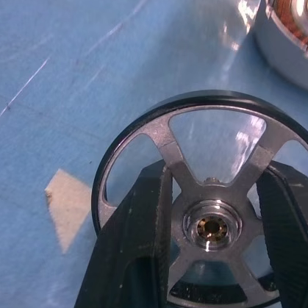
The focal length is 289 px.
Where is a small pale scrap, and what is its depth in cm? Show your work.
Pixel: (67, 199)
Edges: (46, 201), (82, 222)
Apparent size = √((82 − 46)² + (222 − 201)²) = 42 px
Physical size ≈ 1.9 cm
Distance from the camera = focal length × physical size ÷ apparent size = 289 × 1.9 ÷ 42 = 13.1 cm
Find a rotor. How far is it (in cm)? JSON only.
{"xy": [186, 176], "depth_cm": 9.0}
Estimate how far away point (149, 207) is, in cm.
6.9
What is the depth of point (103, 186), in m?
0.094
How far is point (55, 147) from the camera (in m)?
0.141
